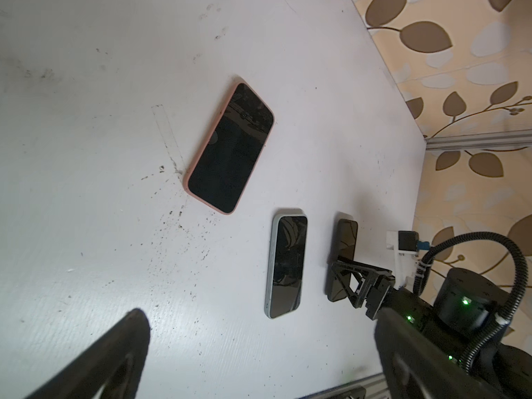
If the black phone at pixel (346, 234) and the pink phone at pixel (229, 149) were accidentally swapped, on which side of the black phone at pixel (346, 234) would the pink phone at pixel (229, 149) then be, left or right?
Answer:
right
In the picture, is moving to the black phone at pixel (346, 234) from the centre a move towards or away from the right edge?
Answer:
towards
